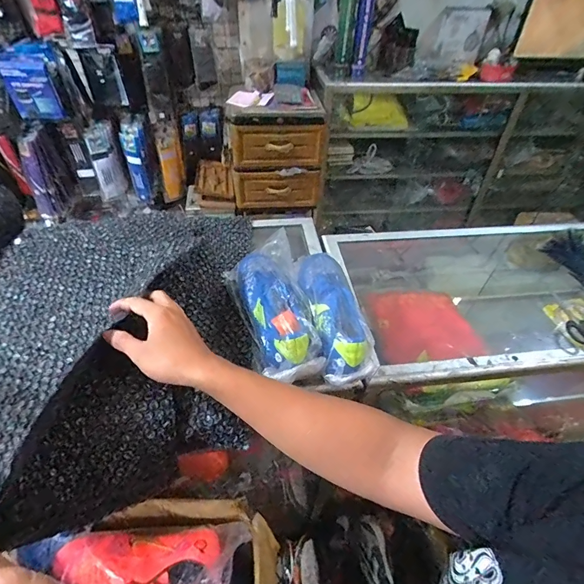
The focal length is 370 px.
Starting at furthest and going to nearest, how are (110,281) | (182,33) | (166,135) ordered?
(166,135) > (182,33) > (110,281)

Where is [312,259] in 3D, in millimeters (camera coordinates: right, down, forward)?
(38, -60, 676)

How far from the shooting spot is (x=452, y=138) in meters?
2.14

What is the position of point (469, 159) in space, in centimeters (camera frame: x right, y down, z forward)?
(115.1, -85.7, 236.8)

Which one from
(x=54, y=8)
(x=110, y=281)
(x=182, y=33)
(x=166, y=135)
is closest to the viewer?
(x=110, y=281)

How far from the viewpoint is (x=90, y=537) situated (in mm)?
602

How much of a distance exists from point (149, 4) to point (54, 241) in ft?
4.63

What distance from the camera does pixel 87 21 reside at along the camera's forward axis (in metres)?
1.50

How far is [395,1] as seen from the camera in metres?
1.74

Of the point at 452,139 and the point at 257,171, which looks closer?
the point at 257,171

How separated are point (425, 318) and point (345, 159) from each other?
1.33m

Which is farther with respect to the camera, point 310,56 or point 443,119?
point 443,119

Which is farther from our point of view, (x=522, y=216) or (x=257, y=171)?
(x=522, y=216)

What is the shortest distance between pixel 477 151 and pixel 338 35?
119.6 centimetres

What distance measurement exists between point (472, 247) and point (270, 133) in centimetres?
179.2

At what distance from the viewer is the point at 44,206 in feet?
6.29

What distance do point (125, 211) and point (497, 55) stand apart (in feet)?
7.41

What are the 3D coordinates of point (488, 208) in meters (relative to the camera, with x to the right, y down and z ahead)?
(1.385, -0.589, 2.576)

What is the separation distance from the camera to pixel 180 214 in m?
2.07

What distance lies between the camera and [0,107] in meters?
1.60

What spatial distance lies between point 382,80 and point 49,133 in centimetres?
166.2

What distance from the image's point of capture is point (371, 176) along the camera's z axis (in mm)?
2084

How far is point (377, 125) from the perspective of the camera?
179.8cm
